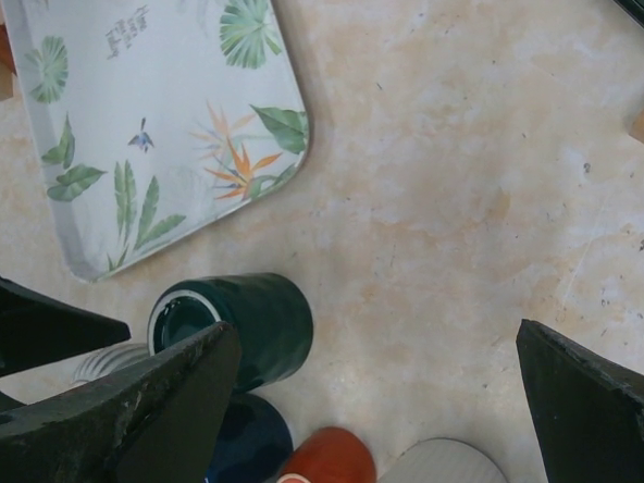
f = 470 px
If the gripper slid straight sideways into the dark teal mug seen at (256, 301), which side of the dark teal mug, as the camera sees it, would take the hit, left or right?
Right.
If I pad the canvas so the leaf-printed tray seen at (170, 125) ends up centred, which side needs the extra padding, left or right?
Left.
